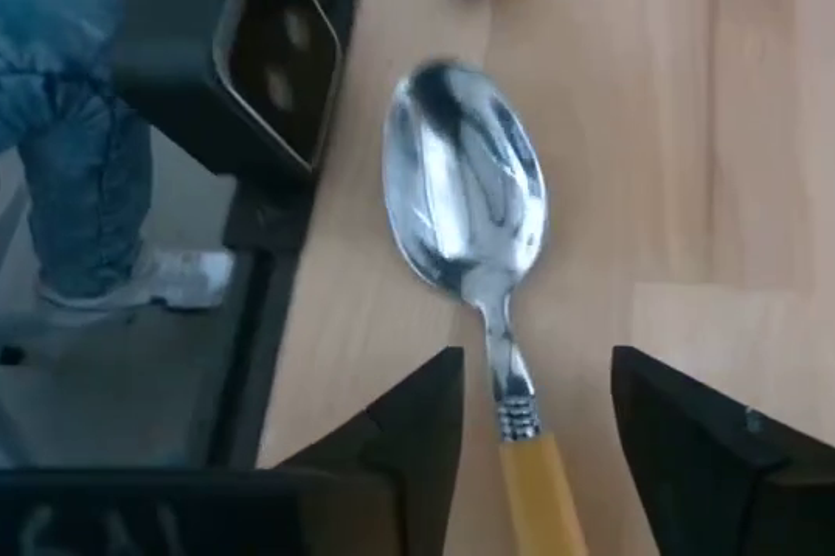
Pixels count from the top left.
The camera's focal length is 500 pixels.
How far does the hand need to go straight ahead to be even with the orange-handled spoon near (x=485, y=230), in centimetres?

approx. 3.0 centimetres

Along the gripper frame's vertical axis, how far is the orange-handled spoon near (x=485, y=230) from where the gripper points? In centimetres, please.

up by 2.1 centimetres

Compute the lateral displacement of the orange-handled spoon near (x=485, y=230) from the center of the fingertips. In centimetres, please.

left by 1.2 centimetres

